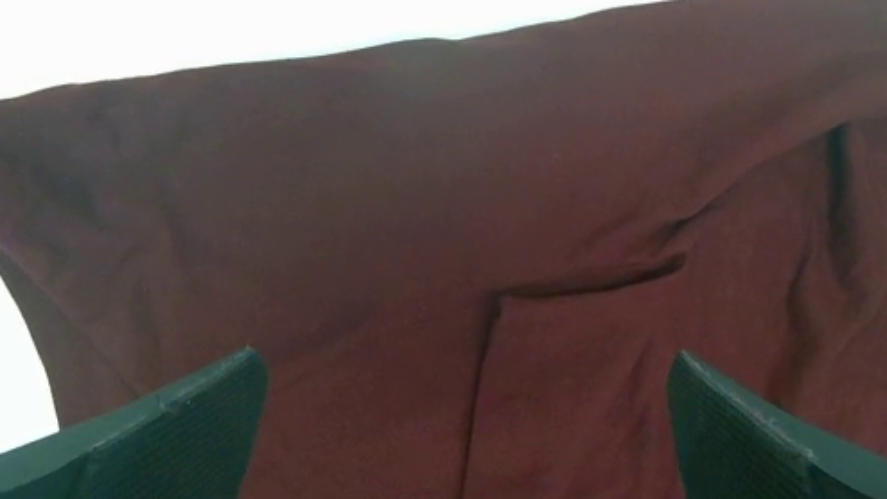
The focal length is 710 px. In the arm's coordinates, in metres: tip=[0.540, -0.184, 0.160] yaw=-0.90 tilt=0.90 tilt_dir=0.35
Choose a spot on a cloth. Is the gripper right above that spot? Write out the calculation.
Cloth: at (467, 241)
Where the gripper would land: (345, 311)
Error right in the image ≈ 0.049 m
Error up in the image ≈ 0.028 m
Image right, in the arm's axes = (cos(yaw), sin(yaw)) = (cos(-0.90), sin(-0.90)) = (0.622, -0.783)
Image up, in the arm's axes = (-sin(yaw), cos(yaw)) = (0.783, 0.622)
Move = error right × image right + error up × image up = 0.049 × (0.622, -0.783) + 0.028 × (0.783, 0.622) = (0.052, -0.021) m
New position = tip + move = (0.540, -0.184) + (0.052, -0.021) = (0.592, -0.205) m
Length of the move = √(0.052² + (-0.021)²) = 0.056 m
Lined up (within 0.02 m)? 0.056 ≥ 0.02, so no
